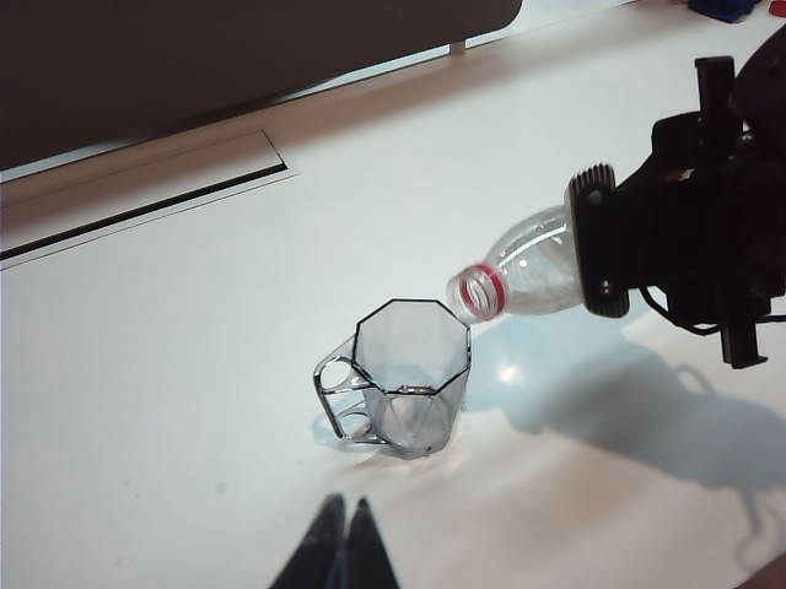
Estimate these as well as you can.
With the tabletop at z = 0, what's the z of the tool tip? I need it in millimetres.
About 308 mm
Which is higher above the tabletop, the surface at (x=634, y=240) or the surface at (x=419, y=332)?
The surface at (x=634, y=240)
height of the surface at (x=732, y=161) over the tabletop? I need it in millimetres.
About 229 mm
